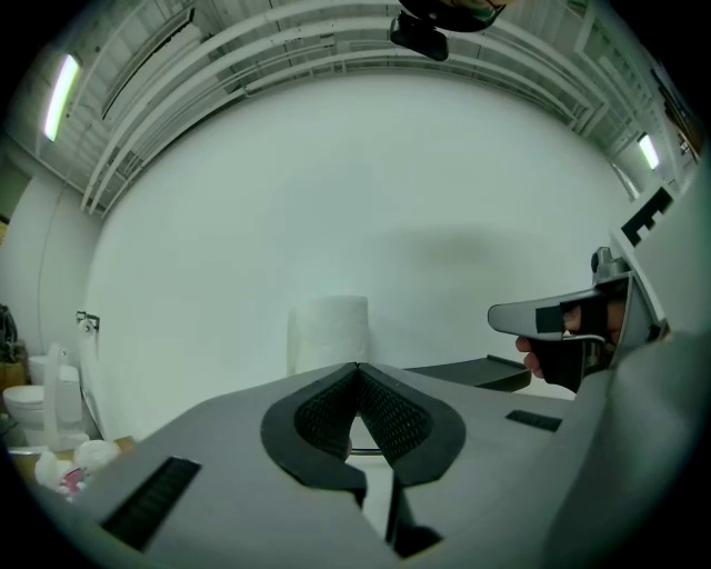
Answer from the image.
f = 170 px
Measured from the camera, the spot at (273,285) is 12.0 inches away.
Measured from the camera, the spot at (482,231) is 11.7 inches away.
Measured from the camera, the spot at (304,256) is 12.4 inches away.
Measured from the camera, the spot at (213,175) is 18.6 inches away.
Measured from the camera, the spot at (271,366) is 10.2 inches away.
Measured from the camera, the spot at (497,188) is 13.1 inches away.
